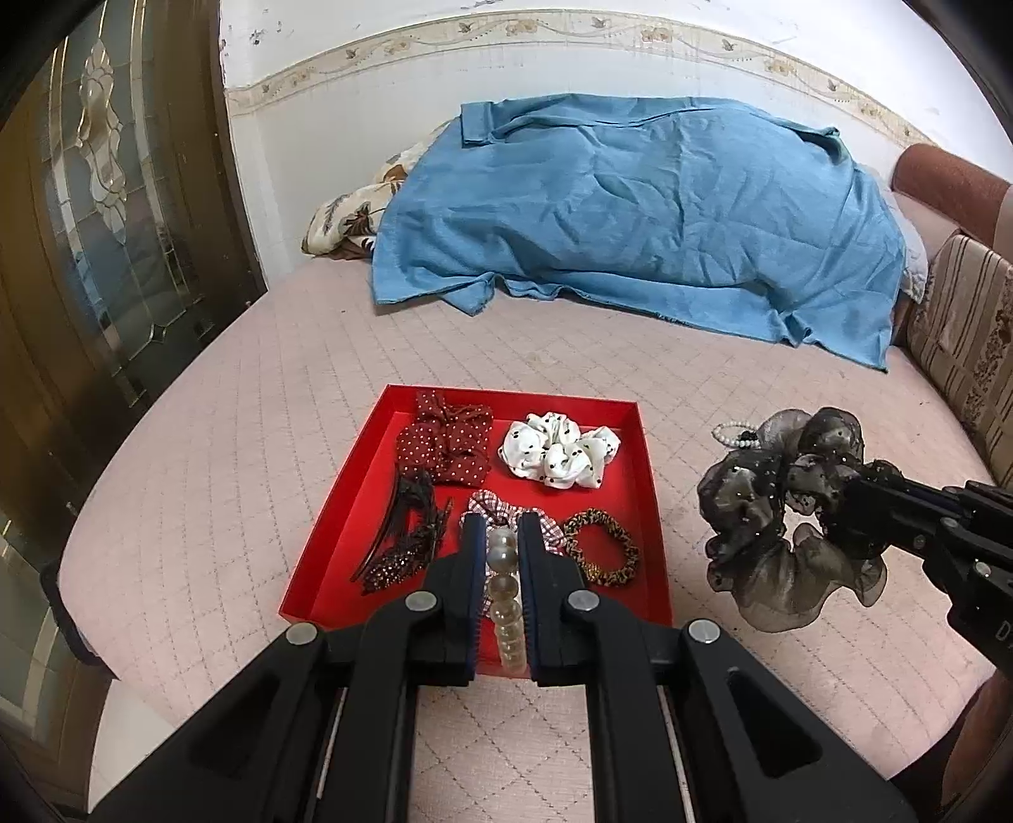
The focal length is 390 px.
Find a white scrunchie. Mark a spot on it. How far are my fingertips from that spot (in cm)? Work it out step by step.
Where the fingertips would meet: at (502, 526), depth ≈ 13.1 cm
White scrunchie: at (546, 449), depth ≈ 30.2 cm
Ahead = object depth - fingertip depth = 30.2 - 13.1 = 17.1 cm
Right of the fingertips ≈ 3.4 cm
Down from the fingertips ≈ -1.5 cm
Straight-line distance = sqrt(ahead^2 + right^2 + down^2) = sqrt(17.1^2 + 3.4^2 + (-1.5)^2) = 17.5 cm
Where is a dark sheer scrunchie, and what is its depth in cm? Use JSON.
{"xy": [807, 458], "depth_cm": 12.2}
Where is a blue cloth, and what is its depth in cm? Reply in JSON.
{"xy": [704, 213], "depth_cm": 46.2}
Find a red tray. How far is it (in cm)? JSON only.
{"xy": [321, 596], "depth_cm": 23.2}
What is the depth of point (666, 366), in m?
0.436
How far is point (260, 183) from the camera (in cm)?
81.0
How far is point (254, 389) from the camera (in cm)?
42.2
